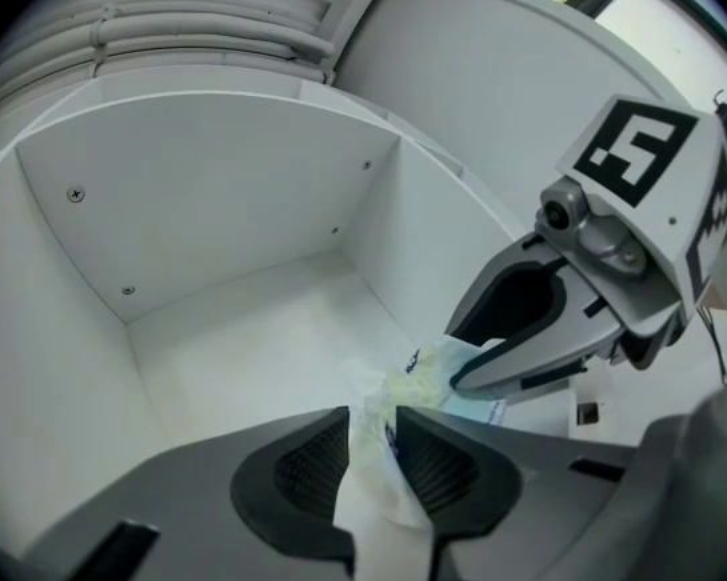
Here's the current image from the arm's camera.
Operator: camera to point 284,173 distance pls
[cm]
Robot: 20.3 centimetres
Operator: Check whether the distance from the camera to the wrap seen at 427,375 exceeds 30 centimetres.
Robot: no
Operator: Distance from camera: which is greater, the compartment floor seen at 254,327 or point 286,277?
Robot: point 286,277
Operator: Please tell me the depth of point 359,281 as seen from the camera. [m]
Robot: 0.392 metres
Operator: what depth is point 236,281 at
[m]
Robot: 0.283 metres
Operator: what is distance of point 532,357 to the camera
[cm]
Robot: 8.2 centimetres
